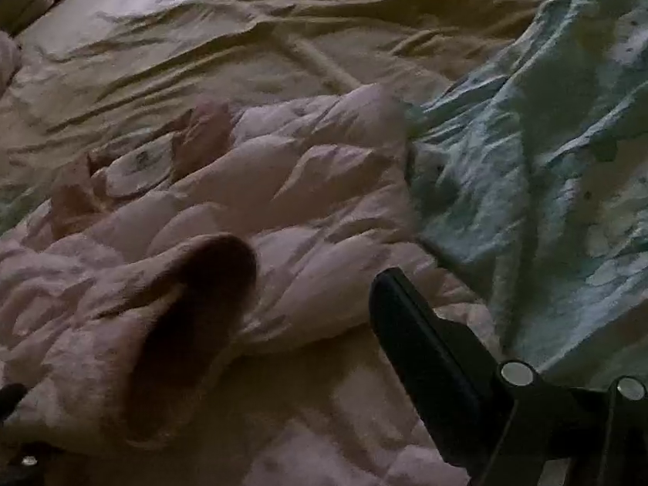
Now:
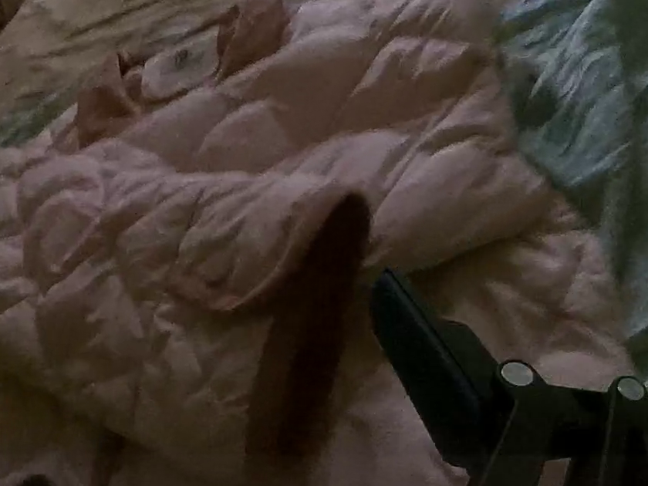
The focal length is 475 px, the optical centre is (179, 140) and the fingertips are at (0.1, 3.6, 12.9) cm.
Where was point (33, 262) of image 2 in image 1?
[6, 333]
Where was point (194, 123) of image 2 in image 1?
[147, 223]
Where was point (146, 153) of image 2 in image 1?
[107, 249]
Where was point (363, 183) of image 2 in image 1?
[276, 270]
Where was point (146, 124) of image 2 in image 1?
[109, 221]
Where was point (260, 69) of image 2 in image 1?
[201, 174]
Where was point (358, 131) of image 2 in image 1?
[278, 228]
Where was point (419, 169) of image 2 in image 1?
[322, 257]
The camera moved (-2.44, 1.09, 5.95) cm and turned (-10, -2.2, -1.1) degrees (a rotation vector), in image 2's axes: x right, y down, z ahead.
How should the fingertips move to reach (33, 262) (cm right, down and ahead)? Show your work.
Same point in image 1: (6, 333)
Lens distortion: too large to triangulate
Depth by eye ≈ 30.0 cm
Right of the camera ≈ -9.7 cm
Down from the camera ≈ 8.2 cm
From the fingertips = (right, down, depth) - fingertips = (-9.7, 8.2, 30.0) - (0.1, 3.6, 12.9) = (-9.8, 4.6, 17.1) cm
Would the fingertips close on that exact spot? no
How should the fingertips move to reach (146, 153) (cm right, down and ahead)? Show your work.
Same point in image 1: (107, 249)
Lens distortion: too large to triangulate
Depth by eye ≈ 35.1 cm
Right of the camera = (x - centre x) * depth / focal length = (146 - 179) * 35.1 / 475 = -2.4 cm
Down from the camera = (y - centre y) * depth / focal length = (153 - 140) * 35.1 / 475 = 1.0 cm
From the fingertips = (right, down, depth) - fingertips = (-2.4, 1.0, 35.1) - (0.1, 3.6, 12.9) = (-2.5, -2.6, 22.2) cm
Would the fingertips close on that exact spot? no
